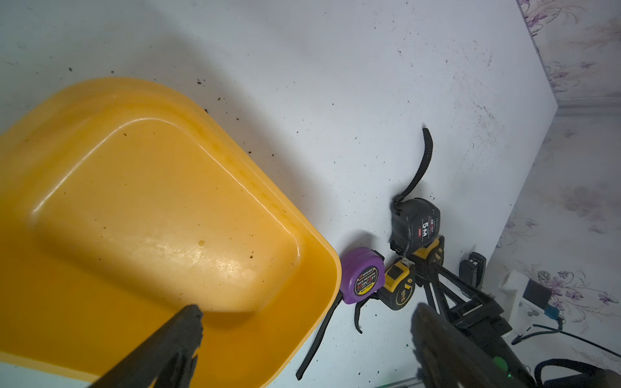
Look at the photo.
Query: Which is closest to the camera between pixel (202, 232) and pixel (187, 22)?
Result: Pixel (187, 22)
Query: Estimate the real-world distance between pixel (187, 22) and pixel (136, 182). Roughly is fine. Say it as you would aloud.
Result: Twelve centimetres
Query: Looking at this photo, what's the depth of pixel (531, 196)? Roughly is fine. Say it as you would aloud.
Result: Sixty centimetres
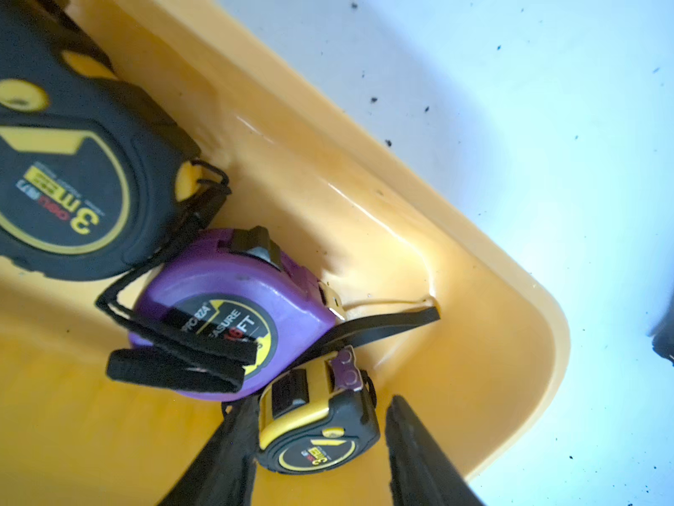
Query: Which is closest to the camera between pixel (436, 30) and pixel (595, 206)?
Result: Pixel (436, 30)
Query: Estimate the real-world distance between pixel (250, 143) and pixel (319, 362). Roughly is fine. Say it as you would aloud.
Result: Ten centimetres
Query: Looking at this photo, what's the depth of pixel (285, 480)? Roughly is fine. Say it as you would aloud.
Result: Sixteen centimetres
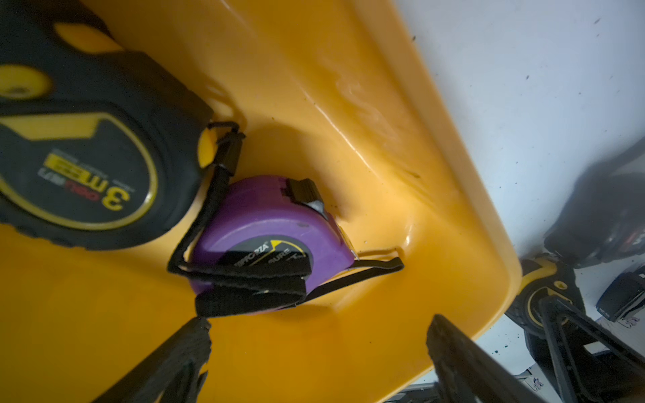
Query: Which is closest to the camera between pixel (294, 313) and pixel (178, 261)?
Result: Pixel (178, 261)
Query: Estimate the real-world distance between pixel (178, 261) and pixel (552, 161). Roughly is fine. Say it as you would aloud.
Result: Twenty-four centimetres
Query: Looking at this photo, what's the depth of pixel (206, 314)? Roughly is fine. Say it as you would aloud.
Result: Ten centimetres
